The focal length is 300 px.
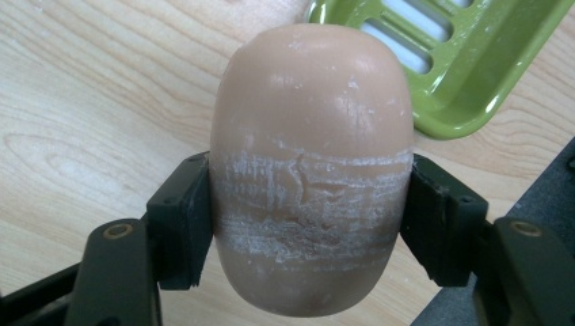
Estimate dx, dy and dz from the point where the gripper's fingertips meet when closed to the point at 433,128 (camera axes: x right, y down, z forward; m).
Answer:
(0.057, -0.022, 0.019)

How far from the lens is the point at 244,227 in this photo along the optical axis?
0.256ft

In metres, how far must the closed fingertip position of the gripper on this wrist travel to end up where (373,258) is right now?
0.04

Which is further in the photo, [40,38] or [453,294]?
[453,294]

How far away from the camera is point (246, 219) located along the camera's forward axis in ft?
0.25

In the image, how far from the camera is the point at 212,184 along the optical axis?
0.08 metres

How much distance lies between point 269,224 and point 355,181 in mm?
24

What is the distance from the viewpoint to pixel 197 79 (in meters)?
0.15

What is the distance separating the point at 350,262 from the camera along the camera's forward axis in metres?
0.08

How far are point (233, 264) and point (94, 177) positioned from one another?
0.12 m

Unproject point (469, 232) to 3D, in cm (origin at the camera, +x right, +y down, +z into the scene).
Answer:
(4.4, 1.7, 7.1)

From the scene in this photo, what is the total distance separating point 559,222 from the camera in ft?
3.26

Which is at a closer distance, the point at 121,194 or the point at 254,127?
the point at 254,127

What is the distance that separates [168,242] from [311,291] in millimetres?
39

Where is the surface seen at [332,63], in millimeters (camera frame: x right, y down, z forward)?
(10, -22, 66)

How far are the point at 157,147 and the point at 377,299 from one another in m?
0.17

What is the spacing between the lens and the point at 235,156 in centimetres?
7.3

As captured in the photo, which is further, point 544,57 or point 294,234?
point 544,57

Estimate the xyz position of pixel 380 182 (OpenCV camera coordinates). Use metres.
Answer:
(0.024, 0.005, 0.074)

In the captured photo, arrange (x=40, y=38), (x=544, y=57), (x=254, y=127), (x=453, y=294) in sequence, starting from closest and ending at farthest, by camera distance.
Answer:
(x=254, y=127)
(x=40, y=38)
(x=544, y=57)
(x=453, y=294)

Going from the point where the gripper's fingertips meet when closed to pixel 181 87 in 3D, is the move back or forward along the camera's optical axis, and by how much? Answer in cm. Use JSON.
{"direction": "forward", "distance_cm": 3.9}

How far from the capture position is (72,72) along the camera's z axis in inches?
5.69

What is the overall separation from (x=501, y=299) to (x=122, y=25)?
0.17m

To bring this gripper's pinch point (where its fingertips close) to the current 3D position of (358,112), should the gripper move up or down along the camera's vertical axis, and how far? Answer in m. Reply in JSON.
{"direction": "up", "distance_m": 0.018}

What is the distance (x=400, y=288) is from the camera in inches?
7.93

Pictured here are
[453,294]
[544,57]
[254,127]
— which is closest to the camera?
[254,127]

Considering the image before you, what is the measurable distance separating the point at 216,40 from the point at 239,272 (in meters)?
0.11
